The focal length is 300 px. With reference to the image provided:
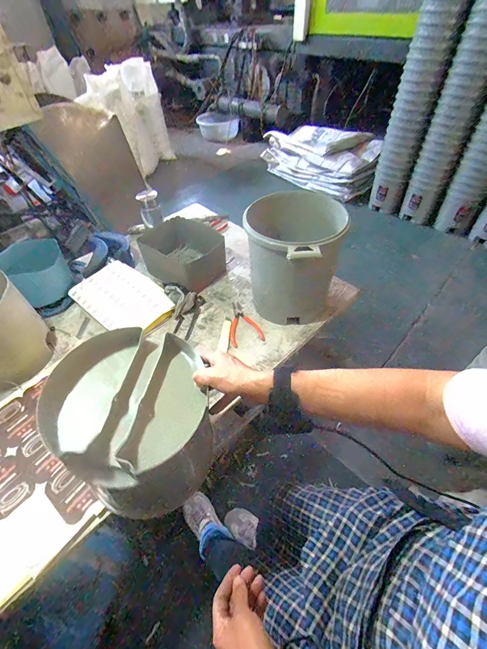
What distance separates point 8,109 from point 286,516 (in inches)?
65.88

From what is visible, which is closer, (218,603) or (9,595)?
(218,603)

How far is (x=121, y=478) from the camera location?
1.224 ft

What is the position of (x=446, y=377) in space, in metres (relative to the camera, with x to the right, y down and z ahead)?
(0.205, 0.054, 0.304)

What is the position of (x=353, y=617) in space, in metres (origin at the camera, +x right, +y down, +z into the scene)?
(0.131, 0.350, 0.359)

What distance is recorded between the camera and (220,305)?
0.888m

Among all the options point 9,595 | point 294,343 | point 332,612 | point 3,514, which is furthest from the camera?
point 294,343

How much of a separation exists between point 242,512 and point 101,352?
0.856 meters

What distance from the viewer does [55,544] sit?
50.9 cm

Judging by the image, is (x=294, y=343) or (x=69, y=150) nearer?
(x=294, y=343)

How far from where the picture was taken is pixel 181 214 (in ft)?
4.284

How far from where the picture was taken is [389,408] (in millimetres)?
315

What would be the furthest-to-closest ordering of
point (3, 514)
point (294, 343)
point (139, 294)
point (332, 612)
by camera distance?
point (139, 294) → point (294, 343) → point (3, 514) → point (332, 612)

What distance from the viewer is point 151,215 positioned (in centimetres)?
104.0

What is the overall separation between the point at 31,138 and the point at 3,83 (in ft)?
1.001

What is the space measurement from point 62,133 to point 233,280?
4.557ft

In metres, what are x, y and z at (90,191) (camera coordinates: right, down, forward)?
(-0.910, -0.793, 1.795)

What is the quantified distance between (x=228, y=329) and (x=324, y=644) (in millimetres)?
612

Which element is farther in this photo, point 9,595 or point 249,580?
point 9,595

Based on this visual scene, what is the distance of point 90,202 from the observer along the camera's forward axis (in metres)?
1.745

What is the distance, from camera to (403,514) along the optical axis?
46.8 centimetres

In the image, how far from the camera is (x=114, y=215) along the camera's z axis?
6.396 ft

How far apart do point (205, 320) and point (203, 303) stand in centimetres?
8.2
